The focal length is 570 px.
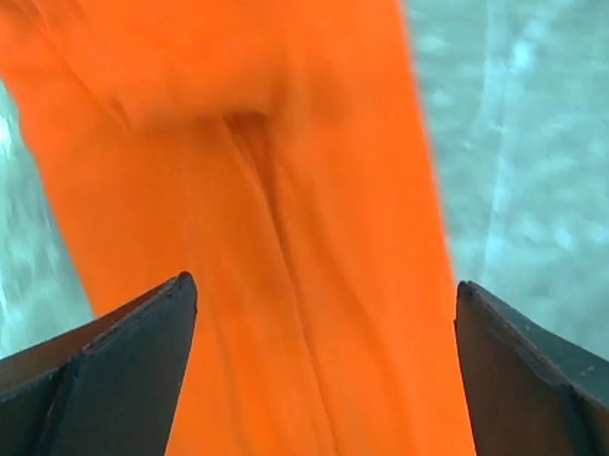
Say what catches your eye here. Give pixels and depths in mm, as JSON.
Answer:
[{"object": "orange cloth", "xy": [247, 163], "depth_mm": 300}]

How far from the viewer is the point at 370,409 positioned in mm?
354

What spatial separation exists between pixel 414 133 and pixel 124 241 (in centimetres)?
17.8

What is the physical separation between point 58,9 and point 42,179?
77 millimetres

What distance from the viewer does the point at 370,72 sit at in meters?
0.321

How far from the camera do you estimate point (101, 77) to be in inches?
10.64

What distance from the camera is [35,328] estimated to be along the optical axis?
28.1cm

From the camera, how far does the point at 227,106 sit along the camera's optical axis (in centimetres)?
29.1

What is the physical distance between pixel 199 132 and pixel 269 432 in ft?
0.561

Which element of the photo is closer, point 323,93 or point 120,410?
point 120,410

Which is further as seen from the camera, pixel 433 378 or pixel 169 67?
pixel 433 378

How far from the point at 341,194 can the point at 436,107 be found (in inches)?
3.54

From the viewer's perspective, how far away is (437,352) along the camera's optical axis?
37.3 centimetres

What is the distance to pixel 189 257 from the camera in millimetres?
297

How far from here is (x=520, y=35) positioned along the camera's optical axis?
37.2 centimetres

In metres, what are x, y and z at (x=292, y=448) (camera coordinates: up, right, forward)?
(-0.128, -0.007, 0.331)

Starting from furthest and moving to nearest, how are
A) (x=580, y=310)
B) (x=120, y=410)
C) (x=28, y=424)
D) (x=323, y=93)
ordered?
(x=580, y=310) → (x=323, y=93) → (x=120, y=410) → (x=28, y=424)

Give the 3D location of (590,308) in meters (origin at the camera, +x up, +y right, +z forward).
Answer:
(-0.065, 0.231, 0.439)
